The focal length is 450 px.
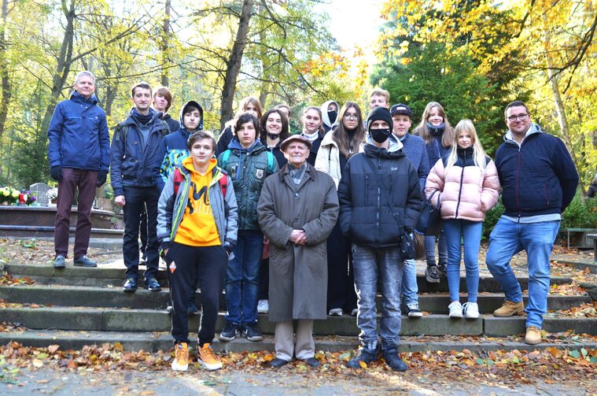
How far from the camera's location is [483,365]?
4.49m

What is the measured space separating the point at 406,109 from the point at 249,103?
6.13 ft

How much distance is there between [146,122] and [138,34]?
9628 millimetres

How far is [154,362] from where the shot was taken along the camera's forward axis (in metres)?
4.34

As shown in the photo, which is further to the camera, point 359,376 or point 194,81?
point 194,81

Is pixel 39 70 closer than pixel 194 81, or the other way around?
pixel 39 70

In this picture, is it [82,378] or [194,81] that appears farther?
[194,81]

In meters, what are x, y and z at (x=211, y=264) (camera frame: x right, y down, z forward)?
(-0.83, 0.63, 4.30)

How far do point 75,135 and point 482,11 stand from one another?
10096mm

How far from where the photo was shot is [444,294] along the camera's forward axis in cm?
579

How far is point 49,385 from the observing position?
149 inches

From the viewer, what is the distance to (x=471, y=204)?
4.99 meters

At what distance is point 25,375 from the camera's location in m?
3.96

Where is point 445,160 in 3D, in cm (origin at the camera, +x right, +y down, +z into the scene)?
(172, -43, 531)

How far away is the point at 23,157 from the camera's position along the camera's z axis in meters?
16.5

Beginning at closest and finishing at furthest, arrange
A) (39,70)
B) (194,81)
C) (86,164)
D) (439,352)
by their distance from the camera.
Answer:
1. (439,352)
2. (86,164)
3. (39,70)
4. (194,81)

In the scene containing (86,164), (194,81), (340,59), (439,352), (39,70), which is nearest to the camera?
(439,352)

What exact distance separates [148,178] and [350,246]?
2.44 meters

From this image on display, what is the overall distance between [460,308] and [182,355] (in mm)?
3048

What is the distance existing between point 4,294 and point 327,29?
11.4m

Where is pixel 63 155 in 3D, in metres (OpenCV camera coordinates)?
(-2.92, -0.53, 5.66)

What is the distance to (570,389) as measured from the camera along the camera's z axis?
396cm

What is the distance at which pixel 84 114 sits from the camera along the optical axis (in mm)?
5797
